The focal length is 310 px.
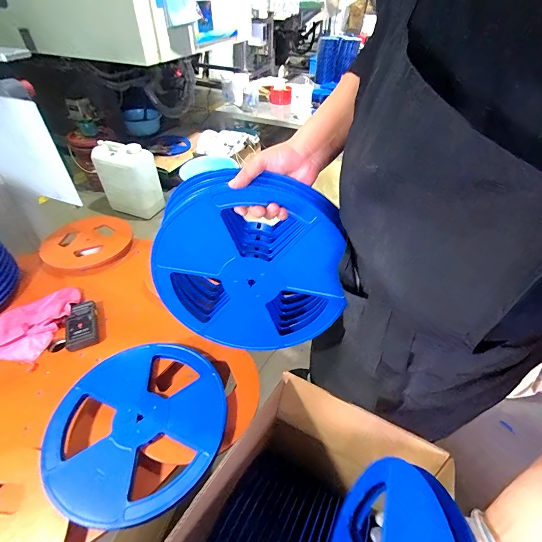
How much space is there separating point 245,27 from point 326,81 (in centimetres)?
68.7

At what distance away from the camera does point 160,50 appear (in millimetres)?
1490

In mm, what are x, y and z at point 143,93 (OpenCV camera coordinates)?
(-833, -1164, 2015)

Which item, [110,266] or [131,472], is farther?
[110,266]

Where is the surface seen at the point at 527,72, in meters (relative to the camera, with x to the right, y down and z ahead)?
(0.138, -0.107, 0.166)

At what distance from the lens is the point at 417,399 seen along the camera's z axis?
0.444 metres

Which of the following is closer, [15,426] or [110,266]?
[15,426]

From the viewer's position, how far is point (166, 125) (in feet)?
7.495

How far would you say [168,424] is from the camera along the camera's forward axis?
1.890ft

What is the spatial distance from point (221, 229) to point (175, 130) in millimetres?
2137

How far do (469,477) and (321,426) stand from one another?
15.14 inches

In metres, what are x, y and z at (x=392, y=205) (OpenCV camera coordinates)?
(0.101, -0.054, 0.256)

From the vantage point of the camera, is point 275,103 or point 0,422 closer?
point 0,422

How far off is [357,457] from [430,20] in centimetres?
74.8

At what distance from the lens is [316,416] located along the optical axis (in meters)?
0.675

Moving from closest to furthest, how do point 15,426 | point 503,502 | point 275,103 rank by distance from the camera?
point 503,502
point 15,426
point 275,103

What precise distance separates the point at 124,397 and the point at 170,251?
0.346 m

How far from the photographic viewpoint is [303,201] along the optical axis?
434mm

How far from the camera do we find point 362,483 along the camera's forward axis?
1.597 feet

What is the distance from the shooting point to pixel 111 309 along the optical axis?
813 millimetres

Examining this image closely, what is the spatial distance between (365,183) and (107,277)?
0.847 meters

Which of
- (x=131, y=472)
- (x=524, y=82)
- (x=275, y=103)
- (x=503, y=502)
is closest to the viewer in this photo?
(x=524, y=82)

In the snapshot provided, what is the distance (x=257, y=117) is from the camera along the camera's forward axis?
202.0 cm
